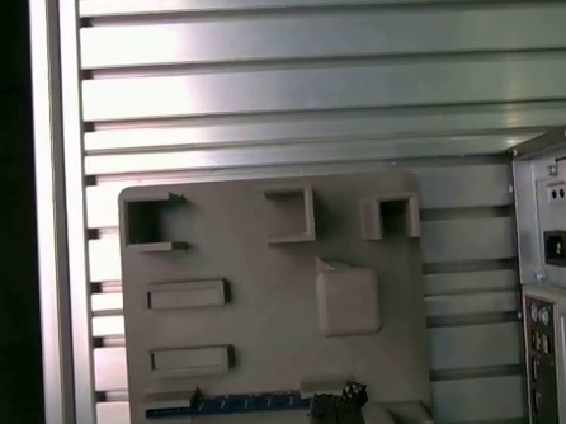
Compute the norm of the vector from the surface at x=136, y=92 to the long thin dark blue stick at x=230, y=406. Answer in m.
0.237 m
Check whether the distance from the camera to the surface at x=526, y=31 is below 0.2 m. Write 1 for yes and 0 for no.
0
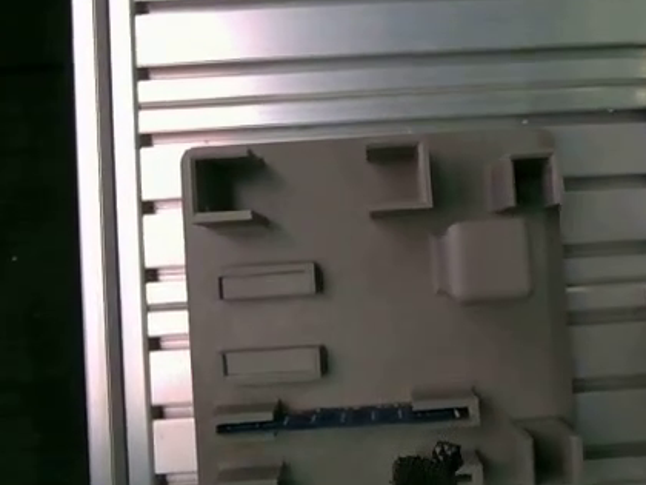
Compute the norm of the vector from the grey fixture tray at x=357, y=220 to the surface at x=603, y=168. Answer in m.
0.150 m
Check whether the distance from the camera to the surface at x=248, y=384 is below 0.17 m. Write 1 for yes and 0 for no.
0
